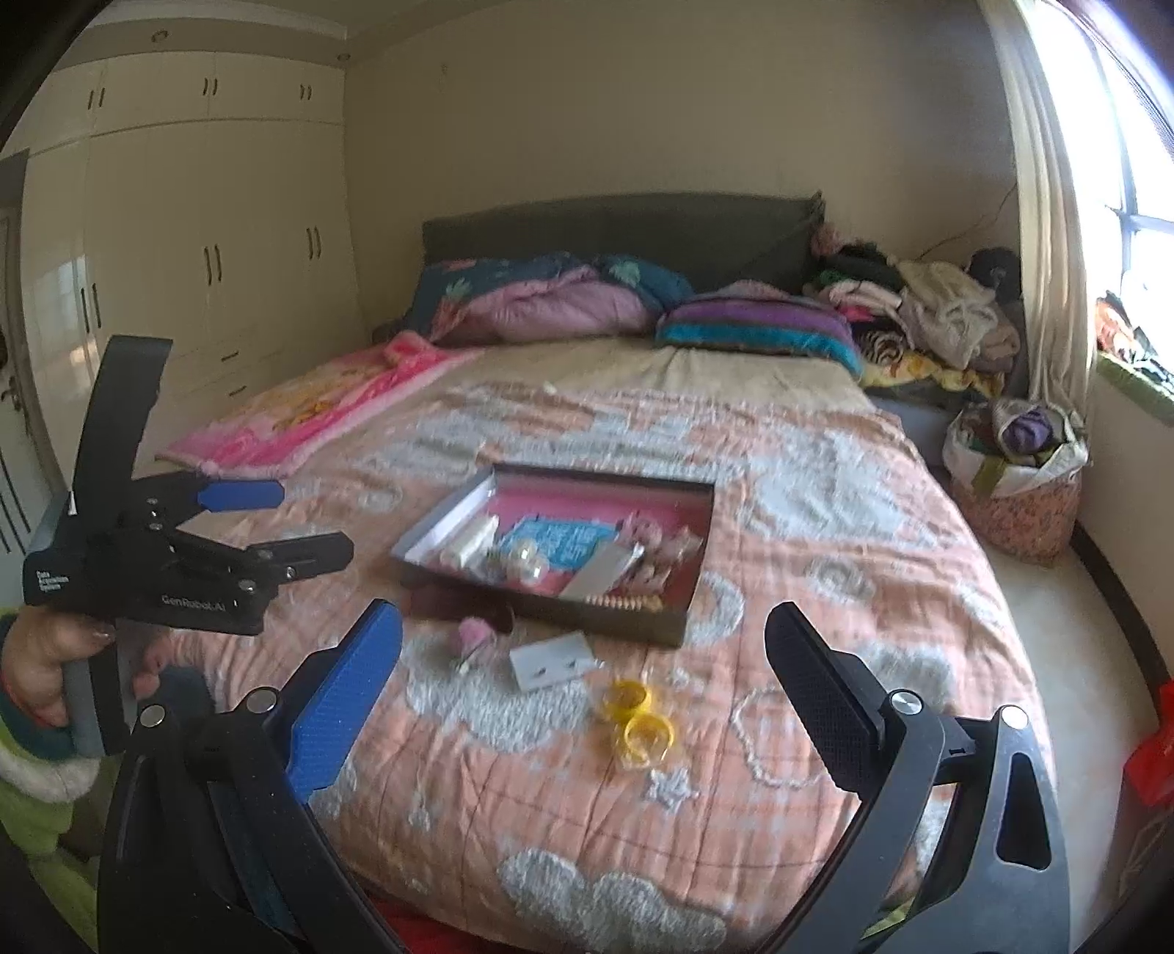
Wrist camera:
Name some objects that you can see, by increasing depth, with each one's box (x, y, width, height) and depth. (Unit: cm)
1. pink blanket: [178, 384, 870, 570]; 24.2 cm
2. yellow ring: [621, 712, 54, 55]; 28.5 cm
3. yellow ring: [602, 680, 50, 47]; 31.1 cm
4. pink hair accessory: [451, 616, 44, 44]; 34.9 cm
5. pink hair accessory: [621, 561, 51, 35]; 38.5 cm
6. pink hair accessory: [653, 526, 49, 41]; 40.6 cm
7. pink hair accessory: [617, 511, 47, 40]; 44.7 cm
8. blue card: [499, 515, 119, 56]; 48.4 cm
9. shallow rectangular box: [391, 463, 323, 184]; 60.1 cm
10. pink blanket: [158, 332, 323, 146]; 89.5 cm

